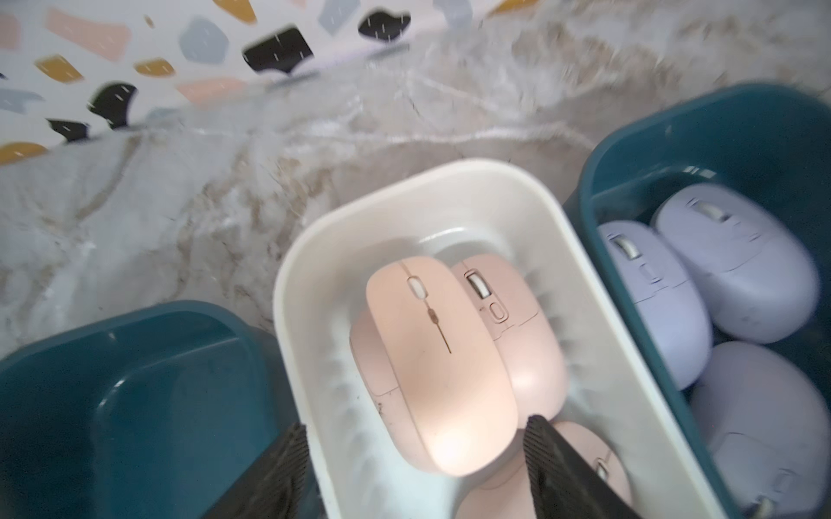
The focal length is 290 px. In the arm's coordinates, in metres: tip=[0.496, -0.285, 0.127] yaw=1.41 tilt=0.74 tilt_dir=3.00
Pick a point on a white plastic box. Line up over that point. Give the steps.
White plastic box: at (405, 216)
Going straight down, the gripper lands at: (412, 412)
Offset right in the picture ≈ -0.004 m
Offset up in the picture ≈ 0.097 m
Picture right, in the arm's axes = (cos(yaw), sin(yaw)) = (cos(1.41), sin(1.41)) = (0.160, 0.987)
Picture up, in the arm's axes = (-sin(yaw), cos(yaw)) = (-0.987, 0.160)
Move = offset right × picture right + offset up × picture up = -0.004 × (0.160, 0.987) + 0.097 × (-0.987, 0.160) = (-0.096, 0.012) m
Goal = tip + move = (0.496, -0.285) + (-0.096, 0.012) = (0.400, -0.273) m
Distance to move = √((-0.096)² + 0.012²) = 0.097 m
Lined up to begin with (within 0.02 m)? 0.097 ≥ 0.02, so no
